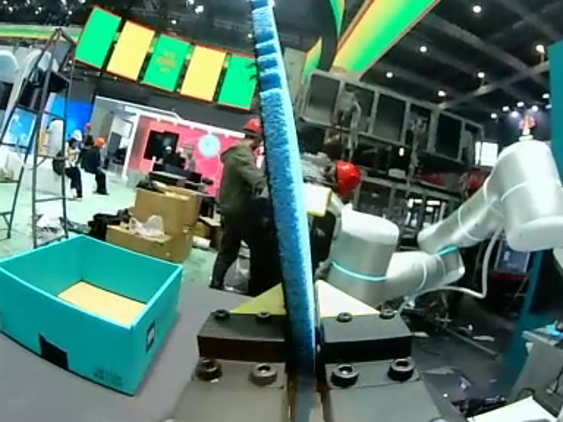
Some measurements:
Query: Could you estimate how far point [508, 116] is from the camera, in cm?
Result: 598.9 cm or so.
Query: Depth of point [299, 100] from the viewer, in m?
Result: 2.402 m or so.
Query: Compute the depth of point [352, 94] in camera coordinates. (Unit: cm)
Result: 232.0 cm.
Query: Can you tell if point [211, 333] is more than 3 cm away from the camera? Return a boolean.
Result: true
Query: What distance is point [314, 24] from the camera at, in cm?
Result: Approximately 541.6 cm.
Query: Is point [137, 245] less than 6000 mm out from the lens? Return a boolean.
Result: true
